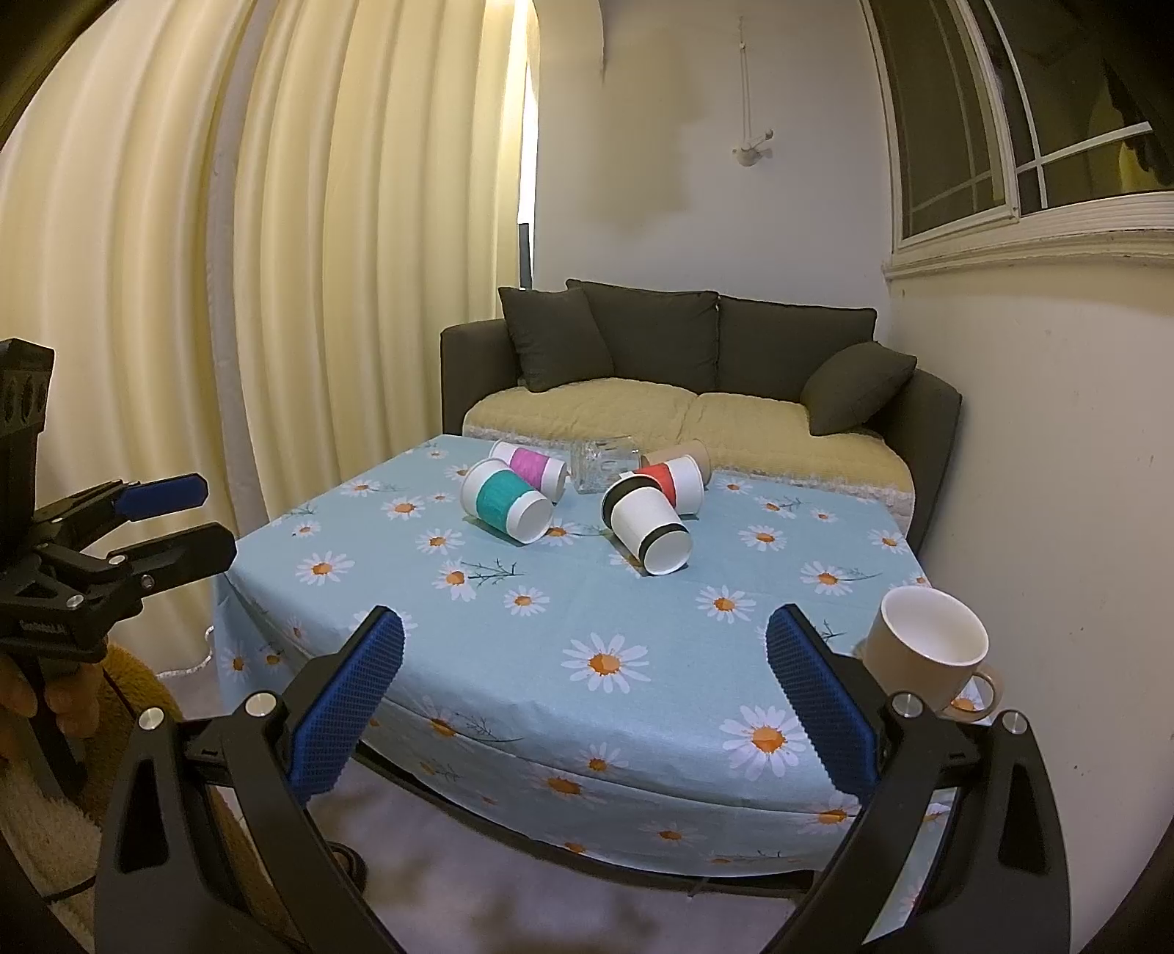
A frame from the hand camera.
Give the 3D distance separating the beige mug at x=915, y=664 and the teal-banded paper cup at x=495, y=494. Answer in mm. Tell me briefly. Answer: It comes to 416 millimetres.
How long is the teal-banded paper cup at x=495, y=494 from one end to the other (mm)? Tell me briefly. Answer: 108 millimetres, roughly.
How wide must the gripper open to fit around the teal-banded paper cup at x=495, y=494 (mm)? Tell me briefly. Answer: It's about 60 millimetres across.
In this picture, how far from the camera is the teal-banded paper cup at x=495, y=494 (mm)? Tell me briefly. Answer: Depth: 473 millimetres.
